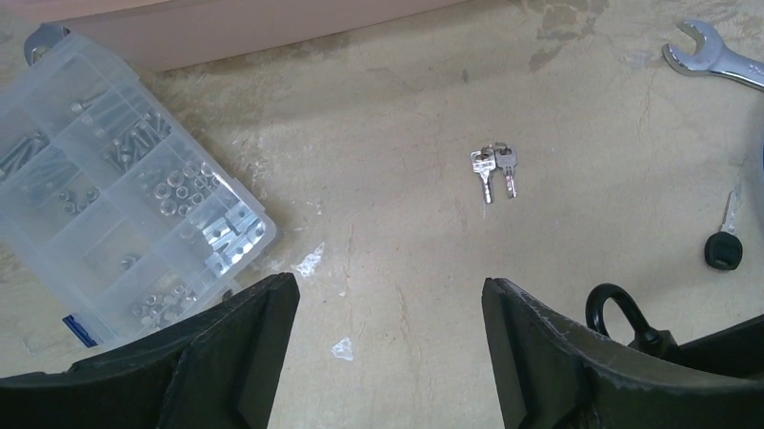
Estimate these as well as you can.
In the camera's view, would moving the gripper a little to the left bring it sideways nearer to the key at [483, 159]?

no

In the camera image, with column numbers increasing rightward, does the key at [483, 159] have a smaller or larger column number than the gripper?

larger

